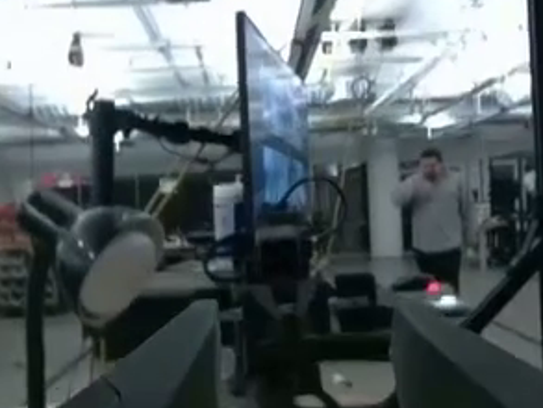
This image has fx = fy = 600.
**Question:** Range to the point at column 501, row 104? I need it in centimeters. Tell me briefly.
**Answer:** The depth of the point at column 501, row 104 is 453.9 centimeters.

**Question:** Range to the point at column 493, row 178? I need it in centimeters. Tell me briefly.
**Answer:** The depth of the point at column 493, row 178 is 440.5 centimeters.

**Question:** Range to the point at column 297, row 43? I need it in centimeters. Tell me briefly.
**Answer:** The depth of the point at column 297, row 43 is 429.7 centimeters.

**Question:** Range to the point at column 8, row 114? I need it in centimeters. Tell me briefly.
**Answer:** The depth of the point at column 8, row 114 is 441.6 centimeters.

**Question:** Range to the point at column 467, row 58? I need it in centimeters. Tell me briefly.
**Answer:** The depth of the point at column 467, row 58 is 450.0 centimeters.

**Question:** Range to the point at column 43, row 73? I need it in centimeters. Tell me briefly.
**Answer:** The depth of the point at column 43, row 73 is 443.3 centimeters.

